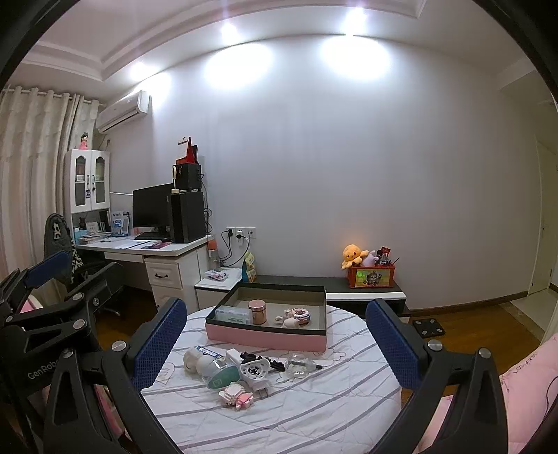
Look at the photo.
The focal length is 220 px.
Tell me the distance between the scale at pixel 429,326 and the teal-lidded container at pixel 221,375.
1.74 m.
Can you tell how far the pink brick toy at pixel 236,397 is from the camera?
0.27 m.
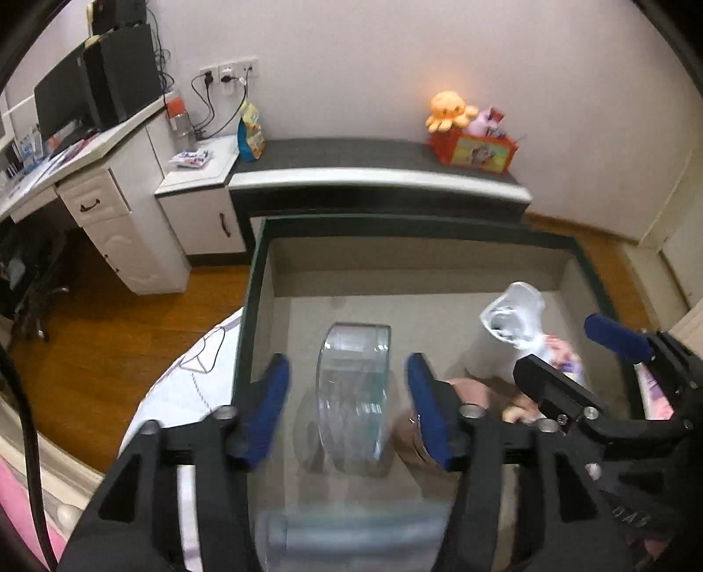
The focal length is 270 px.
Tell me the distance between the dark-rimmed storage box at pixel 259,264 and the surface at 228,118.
1.08 m.
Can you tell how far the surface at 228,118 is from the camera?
0.87 m.
